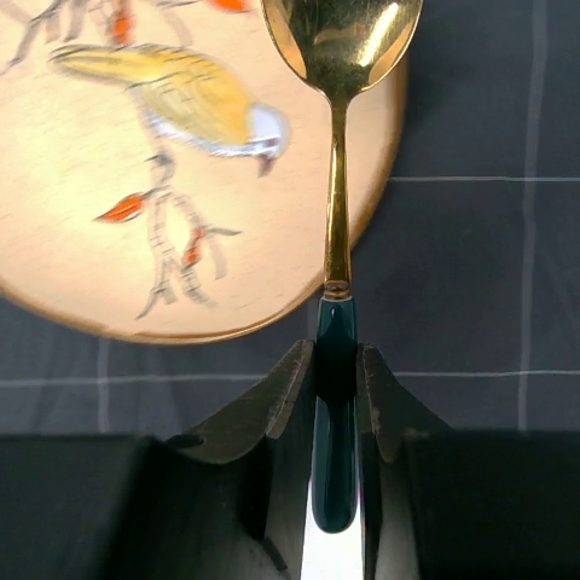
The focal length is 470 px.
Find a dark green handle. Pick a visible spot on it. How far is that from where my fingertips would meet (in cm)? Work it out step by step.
Where the fingertips would meet: pixel (337, 351), depth ≈ 14.9 cm
Dark green handle: pixel (334, 458), depth ≈ 14.5 cm
Forward = object depth - fingertip depth = 14.5 - 14.9 = -0.4 cm
Right of the fingertips ≈ -0.1 cm
Down from the fingertips ≈ 3.2 cm
Total distance = √(forward² + right² + down²) = √((-0.4)² + (-0.1)² + 3.2²) = 3.2 cm
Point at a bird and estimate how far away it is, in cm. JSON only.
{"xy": [192, 102], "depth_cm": 19.9}
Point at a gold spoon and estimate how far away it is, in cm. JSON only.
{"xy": [342, 45], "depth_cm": 13.2}
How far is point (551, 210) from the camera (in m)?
0.211
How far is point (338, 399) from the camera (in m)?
0.143
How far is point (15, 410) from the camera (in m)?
0.216
